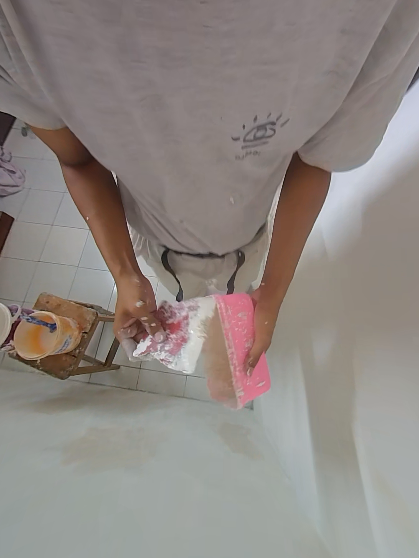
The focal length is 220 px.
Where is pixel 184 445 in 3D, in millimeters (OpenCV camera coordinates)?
(-86, 582, 759)

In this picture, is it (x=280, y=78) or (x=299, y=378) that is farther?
(x=299, y=378)

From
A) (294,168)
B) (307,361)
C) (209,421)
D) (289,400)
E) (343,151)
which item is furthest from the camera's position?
(209,421)

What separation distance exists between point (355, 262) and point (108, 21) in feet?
1.673

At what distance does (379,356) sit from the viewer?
383 millimetres

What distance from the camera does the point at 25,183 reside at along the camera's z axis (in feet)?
5.856

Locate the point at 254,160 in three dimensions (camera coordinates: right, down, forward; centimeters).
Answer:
(5.6, -14.8, 27.2)

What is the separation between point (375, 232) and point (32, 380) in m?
1.602

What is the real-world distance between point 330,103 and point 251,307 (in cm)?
28.3

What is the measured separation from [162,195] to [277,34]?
215 millimetres

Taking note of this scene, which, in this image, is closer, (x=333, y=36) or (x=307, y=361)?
(x=333, y=36)

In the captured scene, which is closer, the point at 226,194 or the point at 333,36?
the point at 333,36

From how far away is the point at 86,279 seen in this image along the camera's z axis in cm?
157.0

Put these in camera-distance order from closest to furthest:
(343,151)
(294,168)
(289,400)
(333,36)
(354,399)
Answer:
(333,36)
(343,151)
(294,168)
(354,399)
(289,400)

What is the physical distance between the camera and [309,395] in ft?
1.947

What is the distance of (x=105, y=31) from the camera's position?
0.481ft

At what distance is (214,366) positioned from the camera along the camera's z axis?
429 millimetres

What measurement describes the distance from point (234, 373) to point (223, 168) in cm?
29.2

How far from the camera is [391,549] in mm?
303

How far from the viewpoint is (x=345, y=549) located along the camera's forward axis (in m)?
0.385

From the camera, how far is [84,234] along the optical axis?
1.712 metres

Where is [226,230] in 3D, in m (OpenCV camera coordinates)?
(0.032, -0.089, 0.401)

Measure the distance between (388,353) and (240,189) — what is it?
0.371 m
